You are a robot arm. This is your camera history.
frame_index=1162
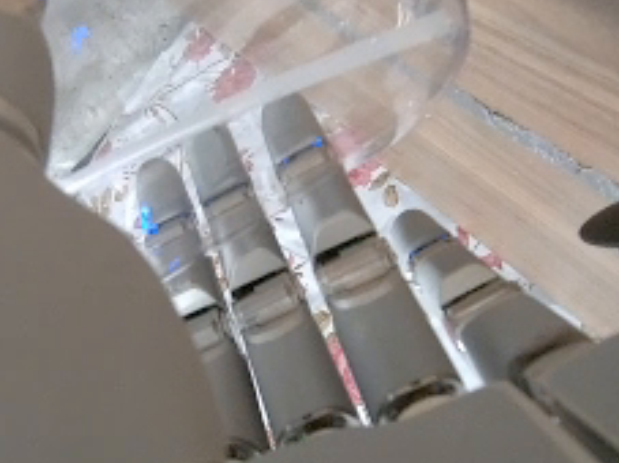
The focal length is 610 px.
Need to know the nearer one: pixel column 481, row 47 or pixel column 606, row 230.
pixel column 606, row 230

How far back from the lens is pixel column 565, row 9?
20.0 cm

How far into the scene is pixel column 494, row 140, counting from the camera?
33.1 cm

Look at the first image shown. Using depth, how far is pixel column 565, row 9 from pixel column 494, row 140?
13.3 cm

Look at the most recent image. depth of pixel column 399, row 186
62.7 cm

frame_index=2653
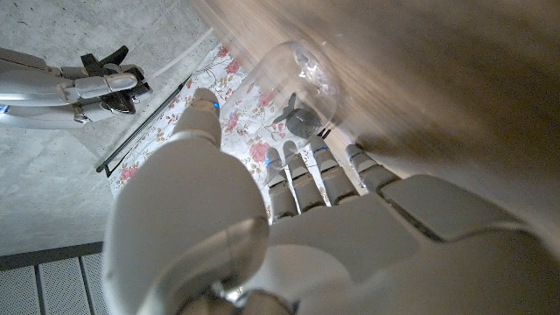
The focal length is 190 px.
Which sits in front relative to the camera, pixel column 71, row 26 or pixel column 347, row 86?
pixel column 347, row 86

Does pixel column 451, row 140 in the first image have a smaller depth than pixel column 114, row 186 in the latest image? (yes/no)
yes

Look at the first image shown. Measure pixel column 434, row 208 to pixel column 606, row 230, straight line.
41.2 cm

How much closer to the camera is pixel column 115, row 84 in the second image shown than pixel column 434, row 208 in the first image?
34.5 cm

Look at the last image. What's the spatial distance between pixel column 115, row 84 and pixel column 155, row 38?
68.6 cm

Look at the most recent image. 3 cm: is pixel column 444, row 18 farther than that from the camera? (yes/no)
yes

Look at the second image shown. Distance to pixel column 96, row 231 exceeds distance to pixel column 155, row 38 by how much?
58.1 cm

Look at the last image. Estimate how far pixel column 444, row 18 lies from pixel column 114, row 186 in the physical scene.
121.5 cm

